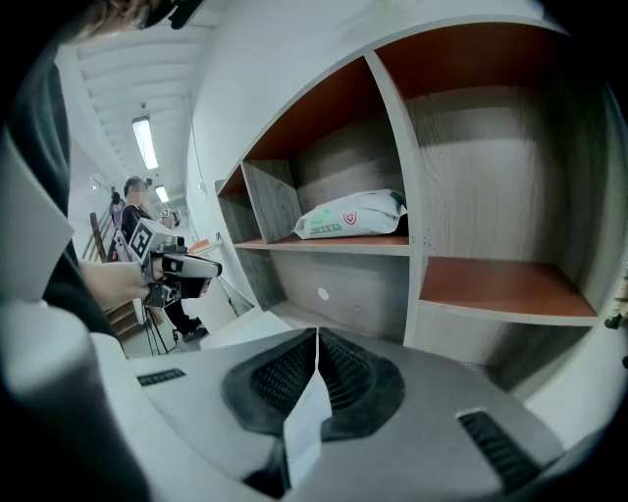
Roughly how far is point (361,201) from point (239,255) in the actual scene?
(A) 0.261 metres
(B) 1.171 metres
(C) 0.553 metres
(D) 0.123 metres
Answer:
(C) 0.553 metres
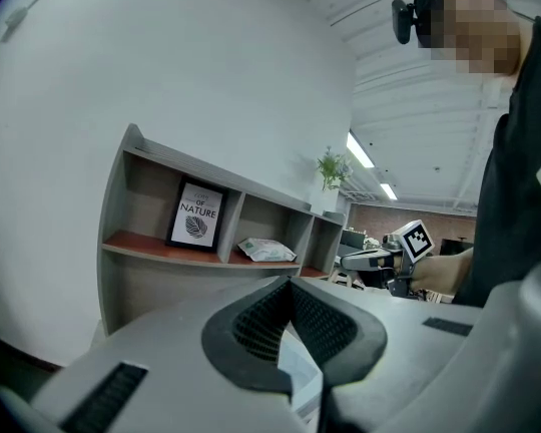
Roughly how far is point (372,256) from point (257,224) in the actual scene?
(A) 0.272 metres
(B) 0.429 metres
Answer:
(B) 0.429 metres
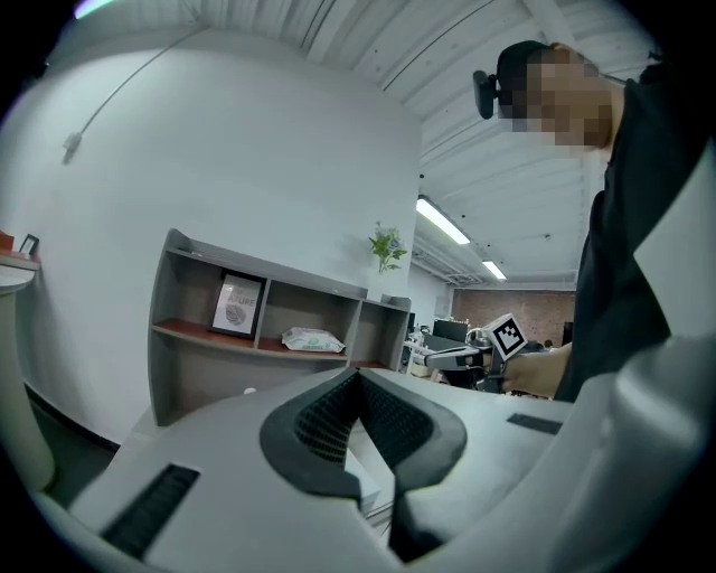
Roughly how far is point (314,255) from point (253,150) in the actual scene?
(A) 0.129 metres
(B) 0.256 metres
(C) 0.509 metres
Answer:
(C) 0.509 metres
